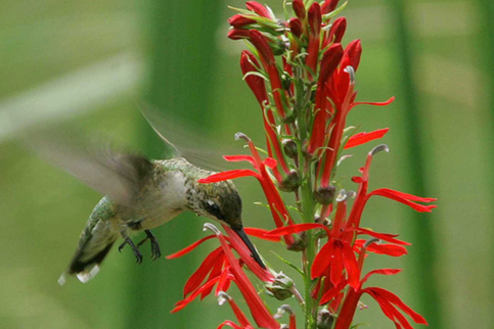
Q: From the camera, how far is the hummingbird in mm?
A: Approximately 355 millimeters
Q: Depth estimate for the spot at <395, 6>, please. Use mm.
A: Approximately 330 millimeters
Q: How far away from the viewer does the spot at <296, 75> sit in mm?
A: Approximately 277 millimeters
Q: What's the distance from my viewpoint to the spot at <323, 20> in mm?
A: Approximately 278 millimeters
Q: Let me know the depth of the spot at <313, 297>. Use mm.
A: Approximately 272 millimeters
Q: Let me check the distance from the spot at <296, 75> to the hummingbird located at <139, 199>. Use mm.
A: Approximately 98 millimeters
